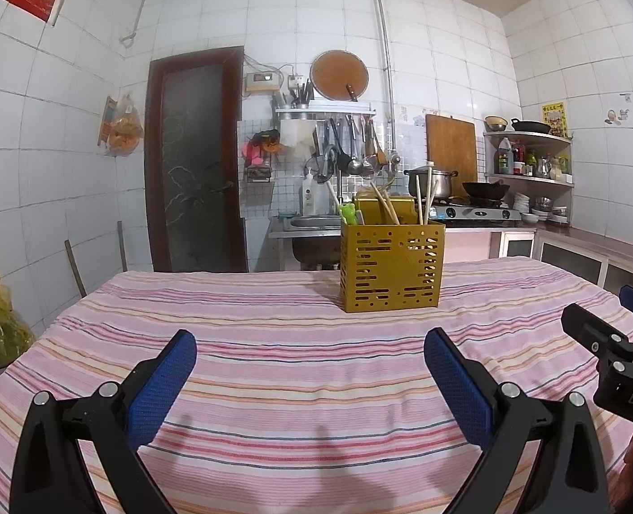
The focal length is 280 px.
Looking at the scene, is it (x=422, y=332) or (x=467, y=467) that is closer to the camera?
(x=467, y=467)

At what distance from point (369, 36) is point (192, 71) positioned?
1200 millimetres

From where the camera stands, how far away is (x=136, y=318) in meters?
0.342

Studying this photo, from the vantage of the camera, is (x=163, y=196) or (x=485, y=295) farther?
(x=163, y=196)

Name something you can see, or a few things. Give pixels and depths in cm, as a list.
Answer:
- striped tablecloth [286,373]: 26.4 cm
- yellow perforated utensil holder [392,267]: 39.4 cm
- green frog-topped utensil [348,214]: 36.9 cm

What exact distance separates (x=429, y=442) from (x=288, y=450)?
10.7 centimetres

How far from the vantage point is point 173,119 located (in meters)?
1.433

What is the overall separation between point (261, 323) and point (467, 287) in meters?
0.368

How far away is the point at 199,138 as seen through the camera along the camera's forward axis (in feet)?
4.898

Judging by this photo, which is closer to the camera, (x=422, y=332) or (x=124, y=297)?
(x=422, y=332)

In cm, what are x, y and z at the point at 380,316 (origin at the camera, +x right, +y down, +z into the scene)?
(9.1, 8.4, 38.4)

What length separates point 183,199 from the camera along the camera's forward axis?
1.577m

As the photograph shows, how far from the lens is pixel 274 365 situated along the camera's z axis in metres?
0.275

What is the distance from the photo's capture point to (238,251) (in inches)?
66.11

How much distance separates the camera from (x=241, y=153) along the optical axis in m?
1.534

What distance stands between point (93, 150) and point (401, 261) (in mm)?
1741

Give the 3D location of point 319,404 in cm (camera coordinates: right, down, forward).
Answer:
(0.3, 13.0, 22.1)

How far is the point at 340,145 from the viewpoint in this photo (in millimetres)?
1519
